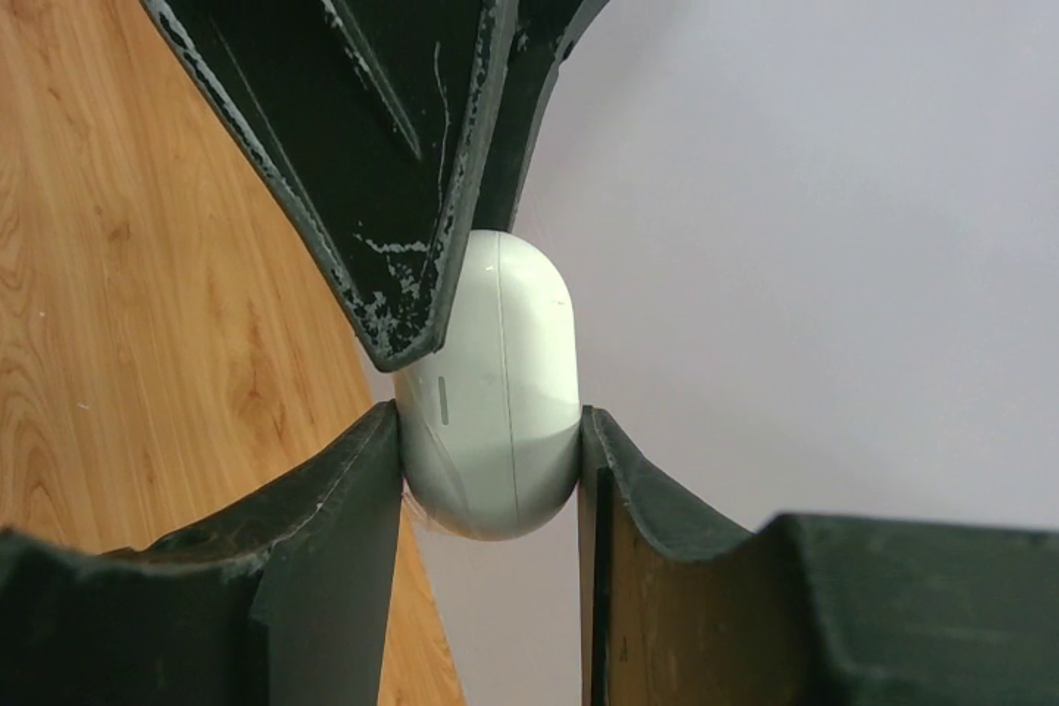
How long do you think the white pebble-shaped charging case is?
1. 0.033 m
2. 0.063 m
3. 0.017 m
2.
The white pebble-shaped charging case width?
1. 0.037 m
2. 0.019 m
1.
